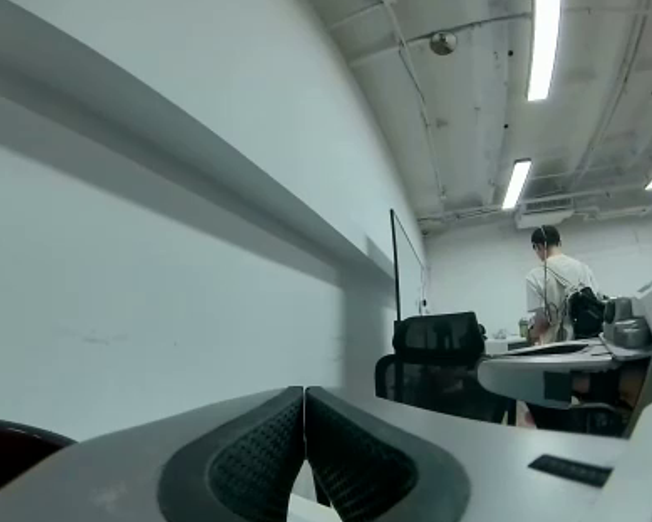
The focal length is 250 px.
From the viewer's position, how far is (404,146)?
8.736ft

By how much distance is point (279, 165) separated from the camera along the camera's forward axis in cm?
64.9

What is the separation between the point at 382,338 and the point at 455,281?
9.684 feet

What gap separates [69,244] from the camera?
0.312 m

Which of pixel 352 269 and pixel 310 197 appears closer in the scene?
pixel 310 197

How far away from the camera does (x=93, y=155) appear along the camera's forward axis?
0.352 meters

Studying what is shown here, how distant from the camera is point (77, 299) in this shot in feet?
1.039

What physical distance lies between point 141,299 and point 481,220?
5286 mm

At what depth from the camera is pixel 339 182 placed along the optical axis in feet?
3.436

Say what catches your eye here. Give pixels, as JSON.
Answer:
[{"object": "person", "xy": [558, 289]}]

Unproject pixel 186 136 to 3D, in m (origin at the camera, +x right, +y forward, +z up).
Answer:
(-0.287, 0.454, 0.264)

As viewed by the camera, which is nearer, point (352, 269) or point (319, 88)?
point (319, 88)

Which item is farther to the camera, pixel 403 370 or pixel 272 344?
pixel 403 370

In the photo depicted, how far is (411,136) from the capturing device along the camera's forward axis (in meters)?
2.519

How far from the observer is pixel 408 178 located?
323.0cm

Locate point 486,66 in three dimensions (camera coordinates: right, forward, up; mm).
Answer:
(1514, 1809, 1762)

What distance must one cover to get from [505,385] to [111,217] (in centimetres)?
60.7

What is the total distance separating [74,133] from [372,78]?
219.8 cm
